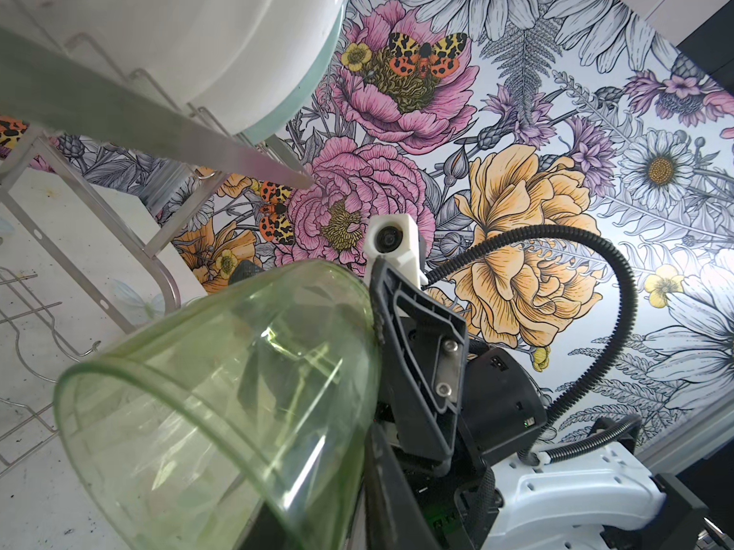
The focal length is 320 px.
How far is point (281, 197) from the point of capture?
2.297 ft

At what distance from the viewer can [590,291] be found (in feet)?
2.056

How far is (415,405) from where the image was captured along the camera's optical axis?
0.132 meters

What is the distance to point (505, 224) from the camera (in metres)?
0.642

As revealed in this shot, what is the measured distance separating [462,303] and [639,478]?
1.161 feet

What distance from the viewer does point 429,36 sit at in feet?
2.138

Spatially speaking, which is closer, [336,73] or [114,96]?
[114,96]

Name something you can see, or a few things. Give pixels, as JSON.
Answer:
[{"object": "green tumbler", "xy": [210, 413]}]

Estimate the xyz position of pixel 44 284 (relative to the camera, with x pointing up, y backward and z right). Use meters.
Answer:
(-0.012, -0.360, -0.401)

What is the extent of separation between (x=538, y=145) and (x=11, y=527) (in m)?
0.828

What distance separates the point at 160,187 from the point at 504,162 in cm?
76.2

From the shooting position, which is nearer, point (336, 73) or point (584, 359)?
point (584, 359)

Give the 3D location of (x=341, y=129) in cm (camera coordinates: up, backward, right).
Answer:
(29.5, -68.0, -5.7)

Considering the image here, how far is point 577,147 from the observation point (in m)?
0.623

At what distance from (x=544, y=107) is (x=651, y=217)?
10.28 inches

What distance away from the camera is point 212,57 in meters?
0.112

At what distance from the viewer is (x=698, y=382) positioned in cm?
61.0

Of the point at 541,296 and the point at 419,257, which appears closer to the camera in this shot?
the point at 419,257
